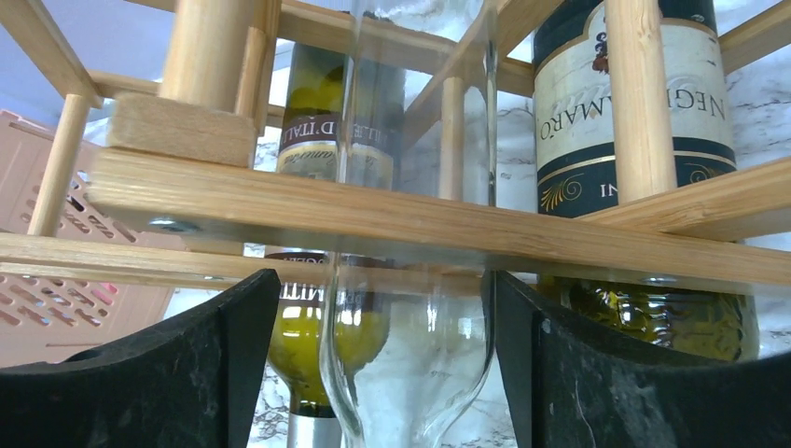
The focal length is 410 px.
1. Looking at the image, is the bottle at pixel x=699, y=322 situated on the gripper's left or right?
right
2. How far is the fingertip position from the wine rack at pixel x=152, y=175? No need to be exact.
10 centimetres
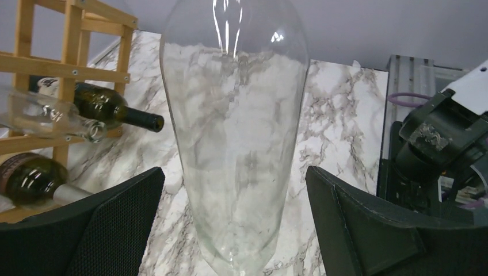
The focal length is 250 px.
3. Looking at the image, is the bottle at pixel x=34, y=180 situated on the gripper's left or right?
left
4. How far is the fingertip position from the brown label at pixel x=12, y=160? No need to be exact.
36 centimetres
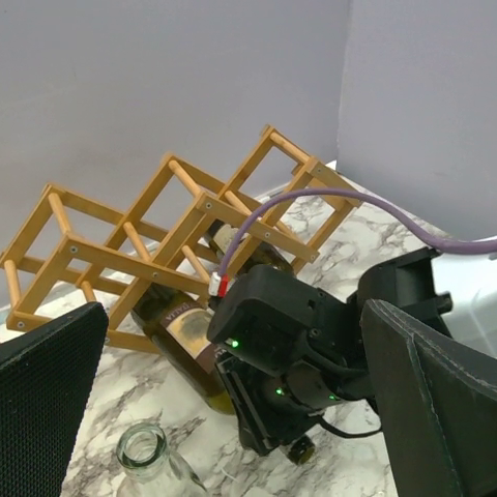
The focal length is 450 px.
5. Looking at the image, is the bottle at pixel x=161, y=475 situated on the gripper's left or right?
left
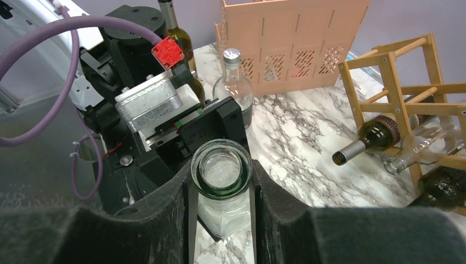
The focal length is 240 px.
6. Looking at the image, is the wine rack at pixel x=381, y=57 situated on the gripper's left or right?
right
